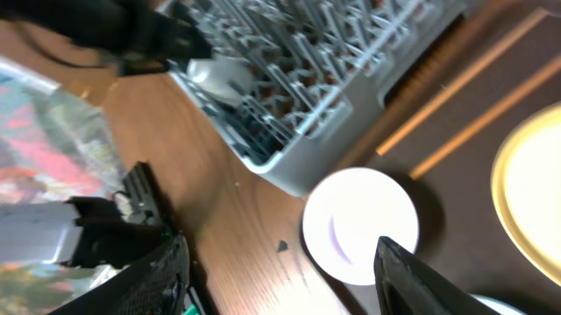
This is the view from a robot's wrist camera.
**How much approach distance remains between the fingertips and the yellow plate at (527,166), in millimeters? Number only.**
179

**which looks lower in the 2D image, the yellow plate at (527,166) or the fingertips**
the fingertips

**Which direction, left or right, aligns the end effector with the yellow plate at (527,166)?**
right

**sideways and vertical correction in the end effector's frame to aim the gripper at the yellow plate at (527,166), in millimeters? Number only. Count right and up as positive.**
[245, -54]

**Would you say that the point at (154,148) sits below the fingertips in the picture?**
no

